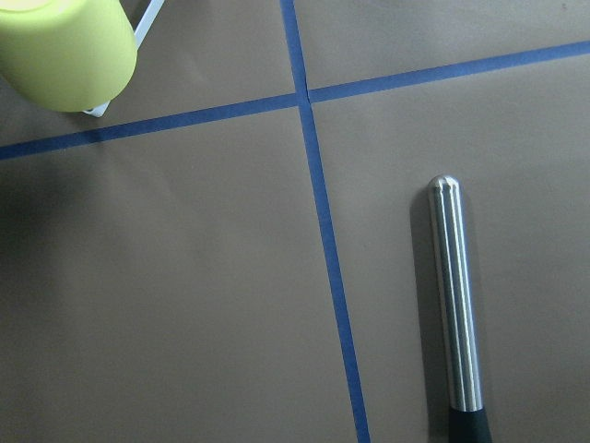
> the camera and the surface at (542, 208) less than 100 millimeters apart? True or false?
False.
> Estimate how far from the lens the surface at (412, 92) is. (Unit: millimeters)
Maybe 325 millimeters.
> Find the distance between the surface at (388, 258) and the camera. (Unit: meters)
Somewhere near 0.33 meters.
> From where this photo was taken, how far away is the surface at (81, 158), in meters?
It's roughly 0.33 meters from the lens.
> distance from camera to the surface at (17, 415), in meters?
I'd say 0.34 meters.
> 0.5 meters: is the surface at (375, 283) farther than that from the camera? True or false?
False.
